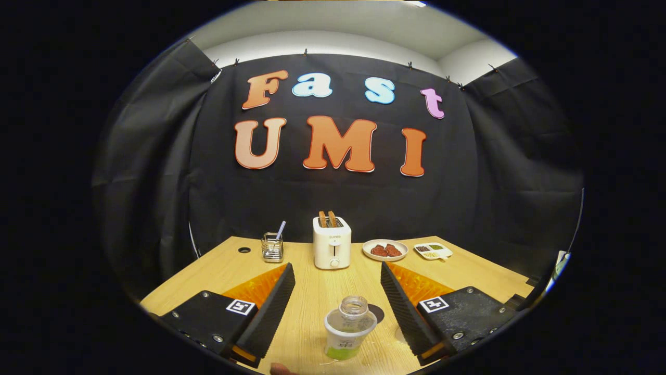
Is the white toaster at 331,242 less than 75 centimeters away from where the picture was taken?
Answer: yes
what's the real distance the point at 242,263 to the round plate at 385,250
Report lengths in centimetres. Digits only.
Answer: 52.8
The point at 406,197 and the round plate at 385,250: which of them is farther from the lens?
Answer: point at 406,197
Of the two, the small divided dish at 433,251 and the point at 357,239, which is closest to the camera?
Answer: small divided dish at 433,251
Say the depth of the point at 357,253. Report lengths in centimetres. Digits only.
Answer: 61.4
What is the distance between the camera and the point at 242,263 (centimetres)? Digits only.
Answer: 45.1
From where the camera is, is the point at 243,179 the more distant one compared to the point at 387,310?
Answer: yes
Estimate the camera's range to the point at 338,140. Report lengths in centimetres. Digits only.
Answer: 78.1
